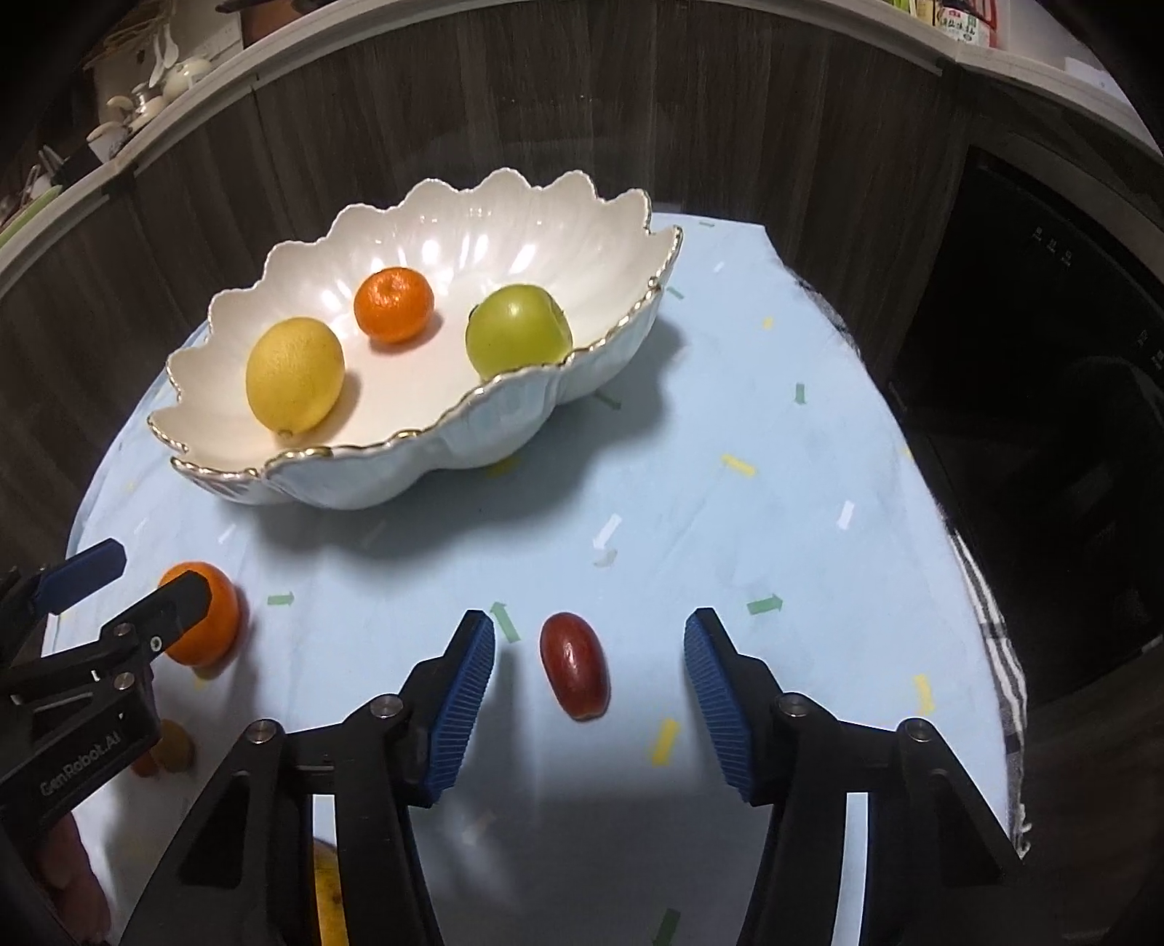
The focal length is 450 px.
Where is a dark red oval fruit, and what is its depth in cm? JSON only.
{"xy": [572, 658], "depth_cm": 12.5}
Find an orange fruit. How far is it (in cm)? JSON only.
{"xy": [393, 300], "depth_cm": 20.8}
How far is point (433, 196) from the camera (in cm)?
26.0
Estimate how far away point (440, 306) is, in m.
0.254
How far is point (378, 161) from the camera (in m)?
0.426
